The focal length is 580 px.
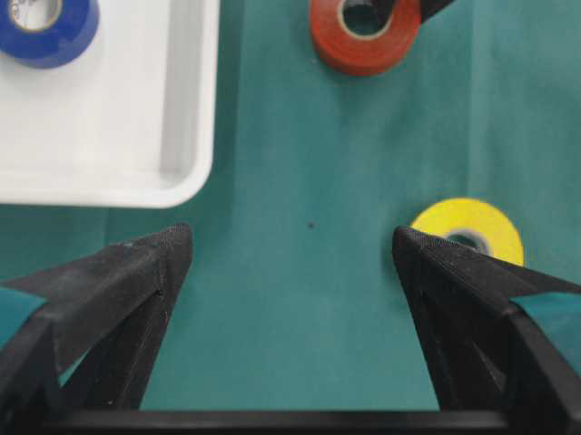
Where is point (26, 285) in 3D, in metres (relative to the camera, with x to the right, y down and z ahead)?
(-0.048, 0.014, 0.108)

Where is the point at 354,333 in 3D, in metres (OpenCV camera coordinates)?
(0.047, 0.079, 0.378)

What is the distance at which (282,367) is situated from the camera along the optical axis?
376 mm

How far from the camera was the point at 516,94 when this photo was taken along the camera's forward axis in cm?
39.5

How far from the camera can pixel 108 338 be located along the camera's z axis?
13.5 centimetres

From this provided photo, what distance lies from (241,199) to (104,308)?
0.28 metres

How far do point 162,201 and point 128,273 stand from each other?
0.23m

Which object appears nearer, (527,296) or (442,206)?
(527,296)

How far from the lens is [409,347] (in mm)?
377

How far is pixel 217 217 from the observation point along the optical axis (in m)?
0.39

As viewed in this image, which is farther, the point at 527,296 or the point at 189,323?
the point at 189,323

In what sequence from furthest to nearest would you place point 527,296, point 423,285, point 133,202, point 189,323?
point 189,323, point 133,202, point 423,285, point 527,296

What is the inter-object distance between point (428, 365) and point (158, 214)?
0.28 metres

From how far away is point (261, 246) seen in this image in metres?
0.39

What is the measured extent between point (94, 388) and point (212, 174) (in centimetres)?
27.4

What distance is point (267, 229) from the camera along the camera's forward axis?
0.39 m

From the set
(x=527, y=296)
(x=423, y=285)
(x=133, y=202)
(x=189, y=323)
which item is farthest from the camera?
(x=189, y=323)

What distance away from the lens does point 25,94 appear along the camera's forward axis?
40.0 cm

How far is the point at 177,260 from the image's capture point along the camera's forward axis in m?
0.15

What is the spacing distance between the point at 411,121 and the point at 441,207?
6.5 cm

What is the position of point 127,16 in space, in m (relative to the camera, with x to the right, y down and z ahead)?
(-0.109, -0.139, 0.407)

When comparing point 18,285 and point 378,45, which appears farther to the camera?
point 378,45

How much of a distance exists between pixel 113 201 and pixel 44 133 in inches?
3.56
